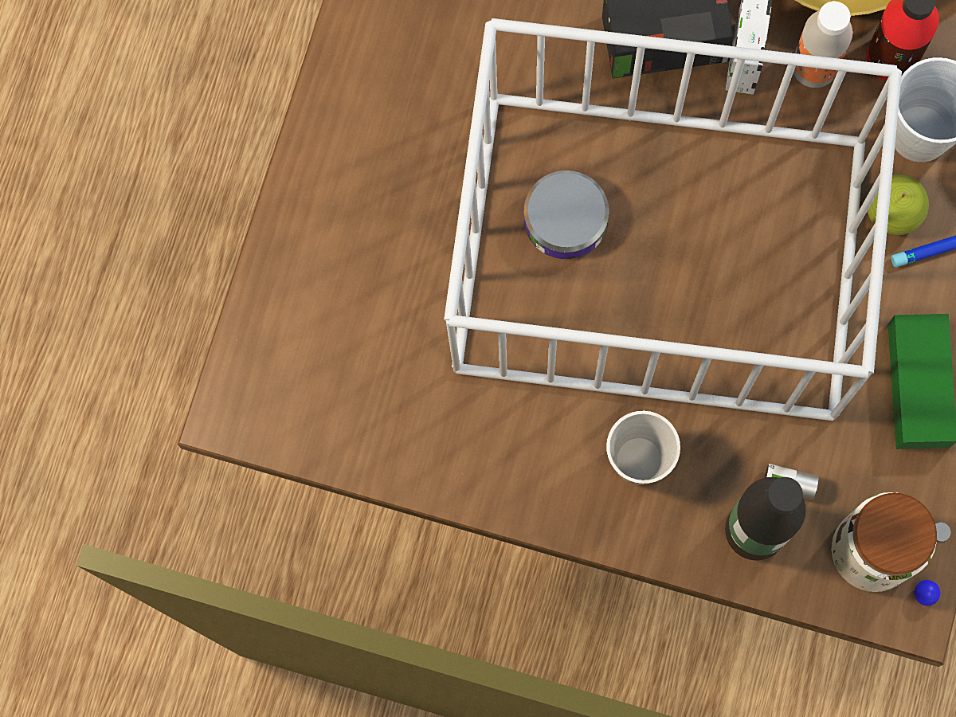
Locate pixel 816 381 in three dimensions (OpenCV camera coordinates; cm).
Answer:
(33.6, 2.3, 202.6)

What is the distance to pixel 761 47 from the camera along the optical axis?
2016 mm

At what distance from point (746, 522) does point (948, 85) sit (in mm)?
507

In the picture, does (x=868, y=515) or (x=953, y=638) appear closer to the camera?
(x=868, y=515)

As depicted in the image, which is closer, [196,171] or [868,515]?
[868,515]

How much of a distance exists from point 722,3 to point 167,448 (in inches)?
48.14

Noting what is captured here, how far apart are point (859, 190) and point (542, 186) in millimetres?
320

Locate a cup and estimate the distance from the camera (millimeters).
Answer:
[926,110], 2081 millimeters

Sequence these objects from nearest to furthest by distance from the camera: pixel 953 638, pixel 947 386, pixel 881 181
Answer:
pixel 881 181 → pixel 947 386 → pixel 953 638

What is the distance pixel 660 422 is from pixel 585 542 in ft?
0.47

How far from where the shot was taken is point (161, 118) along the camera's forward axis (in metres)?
3.03

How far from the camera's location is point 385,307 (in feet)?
6.73

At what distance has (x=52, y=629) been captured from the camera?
2.87m

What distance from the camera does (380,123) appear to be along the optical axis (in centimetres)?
209.4

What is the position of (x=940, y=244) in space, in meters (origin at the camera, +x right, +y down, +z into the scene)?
(0.462, -0.113, 2.040)

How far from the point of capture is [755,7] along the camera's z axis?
2025 mm

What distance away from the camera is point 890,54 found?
203.0 centimetres

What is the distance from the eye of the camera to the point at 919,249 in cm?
204.0
